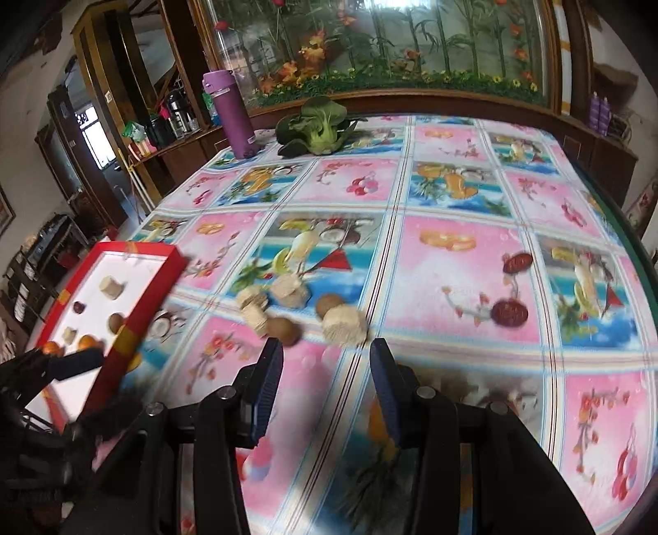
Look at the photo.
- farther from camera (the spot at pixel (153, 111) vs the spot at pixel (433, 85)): the spot at pixel (153, 111)
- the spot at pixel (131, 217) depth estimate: 104.6 inches
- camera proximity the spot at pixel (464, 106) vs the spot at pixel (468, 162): the spot at pixel (468, 162)
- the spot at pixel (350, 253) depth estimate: 8.9 inches
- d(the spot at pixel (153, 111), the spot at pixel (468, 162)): 90.8 inches
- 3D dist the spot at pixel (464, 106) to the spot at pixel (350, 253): 44.9 inches
